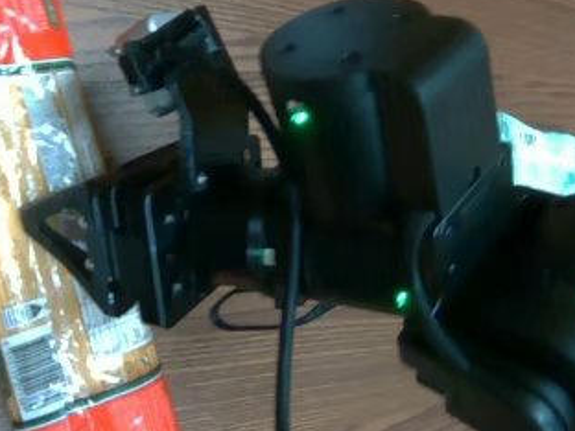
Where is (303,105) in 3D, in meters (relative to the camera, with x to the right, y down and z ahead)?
(0.005, -0.034, 0.185)

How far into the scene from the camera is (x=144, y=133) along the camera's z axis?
0.372 m

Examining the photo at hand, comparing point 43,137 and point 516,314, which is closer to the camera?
point 516,314

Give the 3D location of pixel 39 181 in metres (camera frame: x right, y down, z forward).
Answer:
(-0.131, -0.018, 0.307)

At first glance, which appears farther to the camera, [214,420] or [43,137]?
[214,420]

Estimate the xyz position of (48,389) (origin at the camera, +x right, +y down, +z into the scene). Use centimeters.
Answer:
(-12.4, 9.0, 30.5)

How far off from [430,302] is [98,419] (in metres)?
0.202

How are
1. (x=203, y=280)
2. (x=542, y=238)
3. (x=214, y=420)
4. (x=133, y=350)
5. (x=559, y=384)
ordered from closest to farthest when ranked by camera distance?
(x=559, y=384), (x=542, y=238), (x=203, y=280), (x=133, y=350), (x=214, y=420)

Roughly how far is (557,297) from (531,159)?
38.8cm

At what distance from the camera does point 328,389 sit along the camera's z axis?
0.435m

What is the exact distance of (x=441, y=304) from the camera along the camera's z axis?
0.203m

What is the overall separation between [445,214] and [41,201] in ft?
0.646

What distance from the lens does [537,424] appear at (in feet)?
0.569

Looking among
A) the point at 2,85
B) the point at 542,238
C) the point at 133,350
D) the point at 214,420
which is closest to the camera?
the point at 542,238

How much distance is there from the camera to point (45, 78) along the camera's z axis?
308 millimetres

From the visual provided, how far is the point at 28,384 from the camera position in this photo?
0.303 metres

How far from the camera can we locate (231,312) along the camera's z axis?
397 millimetres

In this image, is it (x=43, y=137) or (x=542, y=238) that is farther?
(x=43, y=137)

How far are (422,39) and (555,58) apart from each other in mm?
507

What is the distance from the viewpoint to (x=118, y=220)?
0.821 feet

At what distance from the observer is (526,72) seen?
0.586 meters

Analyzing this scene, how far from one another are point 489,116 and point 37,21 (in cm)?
24.0

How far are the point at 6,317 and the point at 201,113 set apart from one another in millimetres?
154
